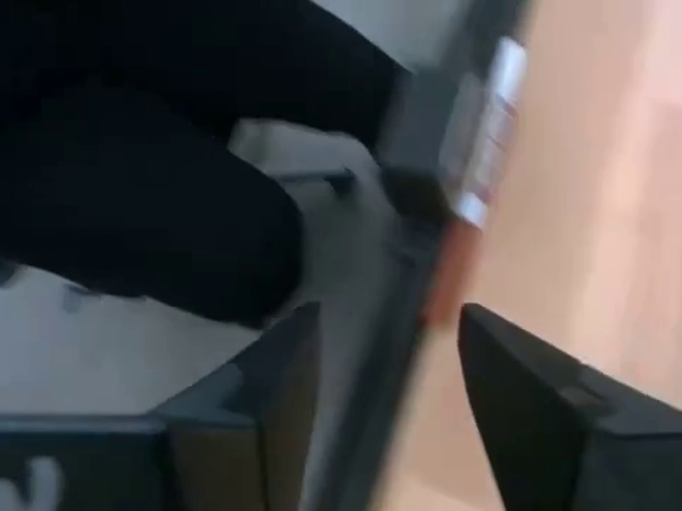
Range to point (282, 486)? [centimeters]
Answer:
Approx. 7.1 cm.
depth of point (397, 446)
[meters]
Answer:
Approx. 0.194 m.
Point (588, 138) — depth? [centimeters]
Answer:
Approx. 20.0 cm.
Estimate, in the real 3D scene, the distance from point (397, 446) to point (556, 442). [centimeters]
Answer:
Approx. 13.6 cm.
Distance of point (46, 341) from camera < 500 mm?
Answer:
No.
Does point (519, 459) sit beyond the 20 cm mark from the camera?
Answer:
No.
